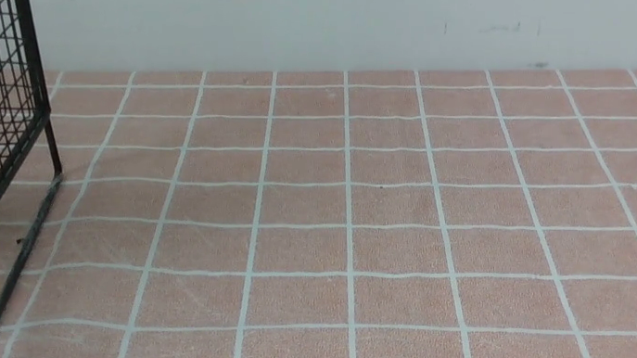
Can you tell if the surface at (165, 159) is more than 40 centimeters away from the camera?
yes
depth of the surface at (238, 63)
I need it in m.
0.612
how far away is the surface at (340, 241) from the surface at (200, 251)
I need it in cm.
7.3
